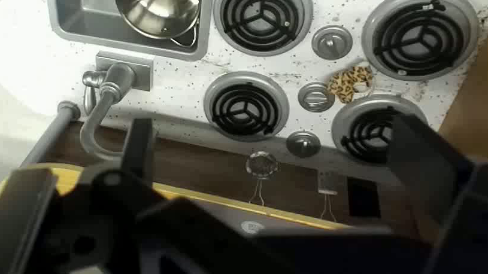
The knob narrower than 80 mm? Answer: Yep
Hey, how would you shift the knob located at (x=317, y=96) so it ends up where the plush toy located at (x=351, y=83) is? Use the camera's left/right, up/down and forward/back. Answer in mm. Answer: Right 35 mm / up 20 mm / back 45 mm
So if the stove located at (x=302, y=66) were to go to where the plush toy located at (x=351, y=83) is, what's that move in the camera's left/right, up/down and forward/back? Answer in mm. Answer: Right 63 mm / down 25 mm / back 24 mm
